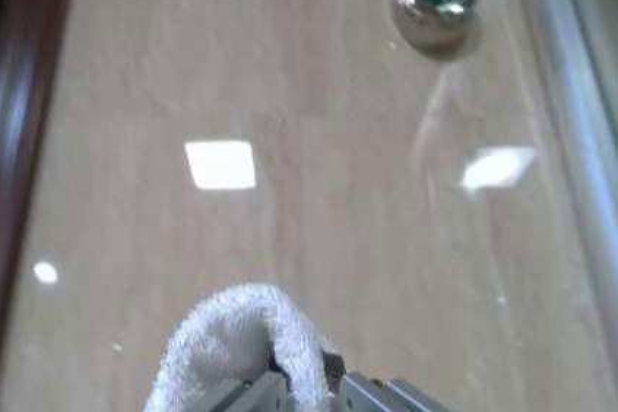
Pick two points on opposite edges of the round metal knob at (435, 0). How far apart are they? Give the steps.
Physical span ≈ 8.8 cm
Opposite edges: (393, 0), (475, 0)
Apparent span = 475 − 393 = 82 px
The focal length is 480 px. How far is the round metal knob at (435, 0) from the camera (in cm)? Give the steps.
Depth = focal length × physical span / apparent span = 480 × 8.8 / 82 = 51.5 cm
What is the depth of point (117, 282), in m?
0.432
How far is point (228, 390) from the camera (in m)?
0.159
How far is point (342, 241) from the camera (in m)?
0.448
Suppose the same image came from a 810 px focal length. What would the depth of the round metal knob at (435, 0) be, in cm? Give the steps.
Depth = focal length × physical span / apparent span = 810 × 8.8 / 82 = 86.9 cm
